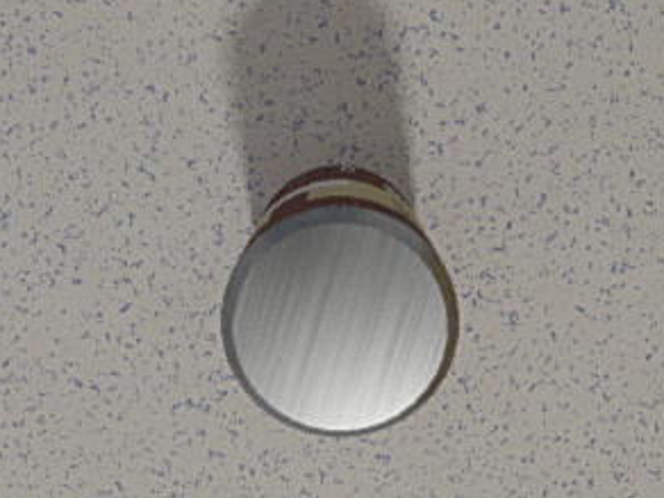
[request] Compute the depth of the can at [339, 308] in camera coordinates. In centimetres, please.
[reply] That's 23.4 cm.
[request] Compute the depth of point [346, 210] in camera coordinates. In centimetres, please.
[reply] That's 23.2 cm.
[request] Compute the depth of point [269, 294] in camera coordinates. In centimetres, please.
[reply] That's 23.4 cm.
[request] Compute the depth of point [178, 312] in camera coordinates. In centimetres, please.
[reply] That's 36.1 cm.
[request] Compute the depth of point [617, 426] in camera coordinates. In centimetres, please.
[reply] That's 37.0 cm.
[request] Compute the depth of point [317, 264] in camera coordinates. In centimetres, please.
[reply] That's 23.2 cm.
